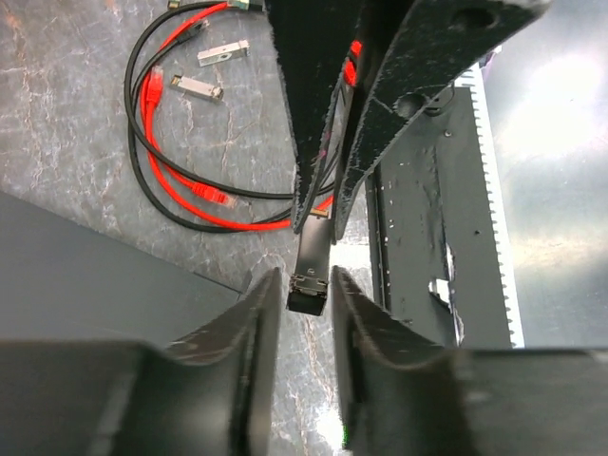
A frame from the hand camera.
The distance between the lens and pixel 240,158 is 0.37 meters.
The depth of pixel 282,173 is 0.37 meters.
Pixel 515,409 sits 0.03 meters from the camera.
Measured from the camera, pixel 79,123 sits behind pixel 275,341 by 0.24 meters.
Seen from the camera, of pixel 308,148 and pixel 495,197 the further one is pixel 495,197.
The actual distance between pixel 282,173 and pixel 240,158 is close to 0.04 meters.
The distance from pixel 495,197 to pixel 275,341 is 0.34 meters.
